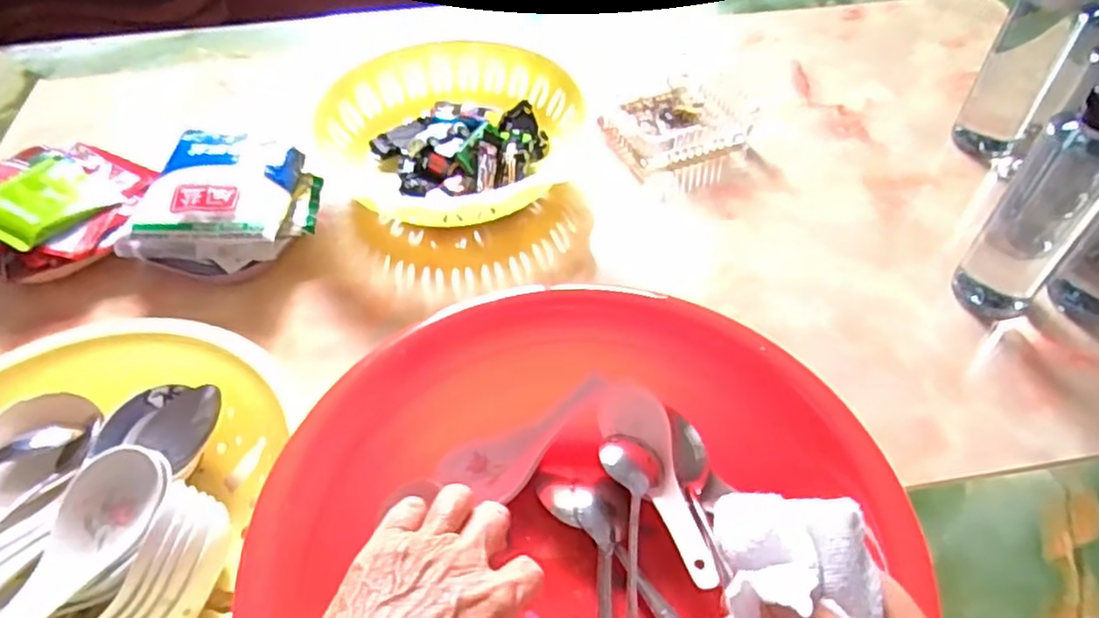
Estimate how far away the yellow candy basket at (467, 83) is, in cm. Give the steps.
Edge pixels: (313, 117), (586, 117)
True size ≈ 24.7 cm
Size in the image = 586 − 313 = 273 px
Focal length ≈ 700 px
Distance = focal length × true size ÷ size in the image = 700 × 24.7 ÷ 273 = 63.3 cm
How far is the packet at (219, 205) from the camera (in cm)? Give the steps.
Edge pixels: (137, 205), (320, 205)
True size ≈ 14.9 cm
Size in the image = 320 − 137 = 183 px
Distance = focal length × true size ÷ size in the image = 700 × 14.9 ÷ 183 = 57.0 cm
